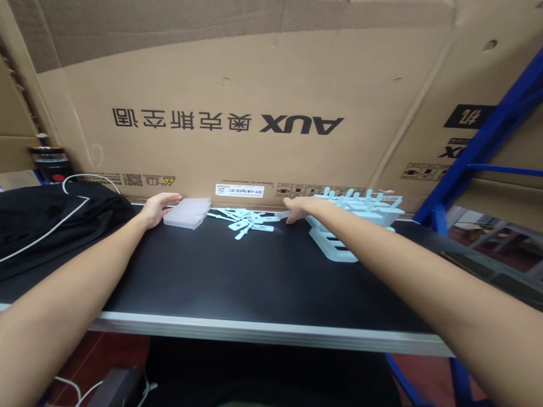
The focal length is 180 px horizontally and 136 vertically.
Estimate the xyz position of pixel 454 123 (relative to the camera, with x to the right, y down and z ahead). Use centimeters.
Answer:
(41.1, -24.8, 53.4)

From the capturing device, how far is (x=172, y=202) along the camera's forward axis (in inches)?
18.57

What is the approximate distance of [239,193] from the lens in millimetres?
534

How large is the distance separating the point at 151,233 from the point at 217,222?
16.1cm

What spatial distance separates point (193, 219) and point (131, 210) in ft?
0.66

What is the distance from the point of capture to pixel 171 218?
15.43 inches

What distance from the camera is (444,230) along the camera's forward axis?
0.65 m

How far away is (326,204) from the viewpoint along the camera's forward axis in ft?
1.21

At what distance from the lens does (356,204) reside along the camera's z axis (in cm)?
52.0

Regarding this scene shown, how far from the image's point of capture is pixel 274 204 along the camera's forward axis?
22.66 inches

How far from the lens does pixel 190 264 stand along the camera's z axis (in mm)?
297

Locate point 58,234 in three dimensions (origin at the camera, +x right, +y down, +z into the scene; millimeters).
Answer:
(-408, 79, 265)

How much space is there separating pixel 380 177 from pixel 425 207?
8.09 inches

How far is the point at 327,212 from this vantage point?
34.4 cm

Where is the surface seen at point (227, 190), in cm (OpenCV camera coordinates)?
(-13.5, -5.4, 52.3)

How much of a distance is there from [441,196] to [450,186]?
4.0 centimetres

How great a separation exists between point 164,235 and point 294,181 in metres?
0.40
